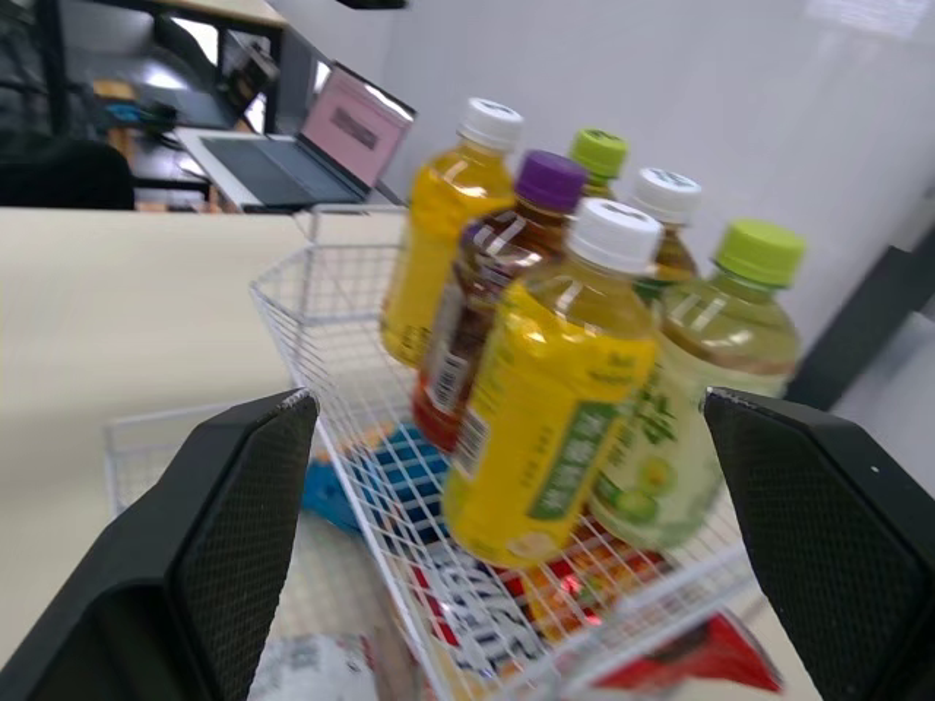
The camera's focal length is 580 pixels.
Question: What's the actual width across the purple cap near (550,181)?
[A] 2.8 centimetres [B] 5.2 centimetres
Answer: [A] 2.8 centimetres

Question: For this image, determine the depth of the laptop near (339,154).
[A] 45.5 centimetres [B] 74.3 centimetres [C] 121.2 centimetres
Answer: [C] 121.2 centimetres

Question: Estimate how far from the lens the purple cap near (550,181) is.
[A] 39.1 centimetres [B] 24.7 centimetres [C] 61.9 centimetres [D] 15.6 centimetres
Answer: [B] 24.7 centimetres

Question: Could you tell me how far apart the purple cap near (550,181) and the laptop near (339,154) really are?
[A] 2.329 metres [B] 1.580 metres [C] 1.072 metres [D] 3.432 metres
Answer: [C] 1.072 metres

